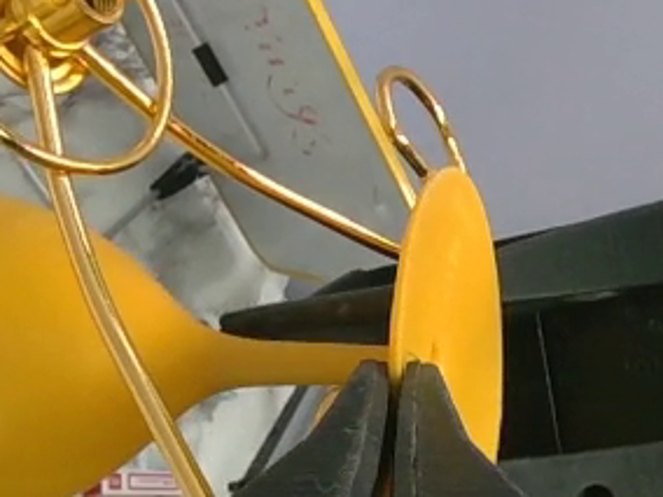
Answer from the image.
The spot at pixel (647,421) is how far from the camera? approximately 21.8 cm
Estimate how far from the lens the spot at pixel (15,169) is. approximately 58.5 cm
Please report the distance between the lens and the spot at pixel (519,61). approximately 66.4 cm
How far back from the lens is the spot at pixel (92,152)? approximately 64.5 cm
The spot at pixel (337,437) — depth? approximately 10.8 cm
